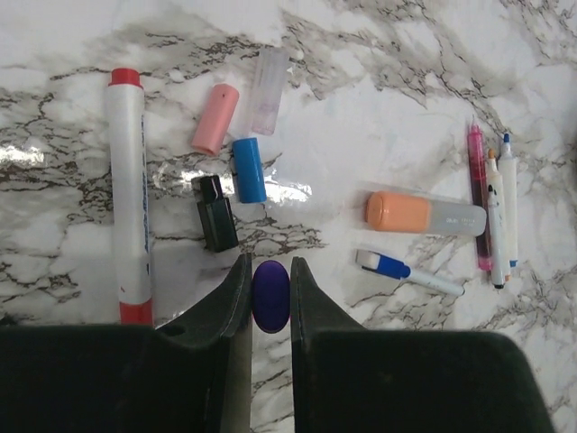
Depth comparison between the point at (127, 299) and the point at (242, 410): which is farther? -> the point at (127, 299)
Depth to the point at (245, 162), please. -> 164 millimeters
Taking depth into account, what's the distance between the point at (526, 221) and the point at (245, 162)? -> 291 millimeters
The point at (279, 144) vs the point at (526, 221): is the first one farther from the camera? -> no
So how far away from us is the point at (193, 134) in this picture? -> 158 millimeters
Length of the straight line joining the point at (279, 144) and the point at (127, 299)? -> 101 millimeters
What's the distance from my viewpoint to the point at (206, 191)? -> 156 millimeters
